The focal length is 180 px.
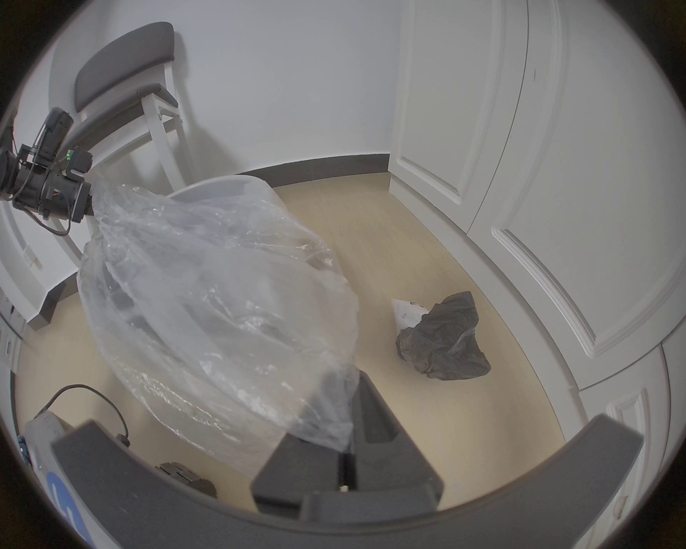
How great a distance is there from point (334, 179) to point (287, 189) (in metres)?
0.21

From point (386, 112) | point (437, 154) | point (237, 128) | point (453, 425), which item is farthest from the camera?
point (386, 112)

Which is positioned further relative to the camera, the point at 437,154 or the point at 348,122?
the point at 348,122

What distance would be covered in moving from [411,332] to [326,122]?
77.9 cm

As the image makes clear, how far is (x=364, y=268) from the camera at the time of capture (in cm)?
42.4

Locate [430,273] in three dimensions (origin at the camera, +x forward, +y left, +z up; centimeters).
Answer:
(41.4, -20.8, 0.3)

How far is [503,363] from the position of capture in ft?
0.88

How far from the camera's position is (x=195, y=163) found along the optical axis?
0.52 m

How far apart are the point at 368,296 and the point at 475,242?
0.27m

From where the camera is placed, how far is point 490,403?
22.6cm

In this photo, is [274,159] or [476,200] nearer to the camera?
[476,200]

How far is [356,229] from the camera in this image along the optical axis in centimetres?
52.2

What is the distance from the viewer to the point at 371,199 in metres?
0.64

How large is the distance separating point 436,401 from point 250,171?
908 mm

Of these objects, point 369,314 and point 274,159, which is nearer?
point 369,314

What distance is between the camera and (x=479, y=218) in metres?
0.33

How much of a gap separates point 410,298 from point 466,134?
1.214 ft

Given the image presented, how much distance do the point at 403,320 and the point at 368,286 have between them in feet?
0.41

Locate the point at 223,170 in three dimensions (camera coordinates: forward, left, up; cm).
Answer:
(59.3, 48.0, 41.9)

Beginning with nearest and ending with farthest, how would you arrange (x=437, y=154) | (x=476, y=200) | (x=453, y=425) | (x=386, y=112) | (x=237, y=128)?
1. (x=453, y=425)
2. (x=476, y=200)
3. (x=437, y=154)
4. (x=237, y=128)
5. (x=386, y=112)

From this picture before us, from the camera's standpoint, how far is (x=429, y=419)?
0.735ft

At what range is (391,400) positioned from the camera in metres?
0.25

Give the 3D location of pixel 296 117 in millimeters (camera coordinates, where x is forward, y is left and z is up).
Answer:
(544, 176, 588)
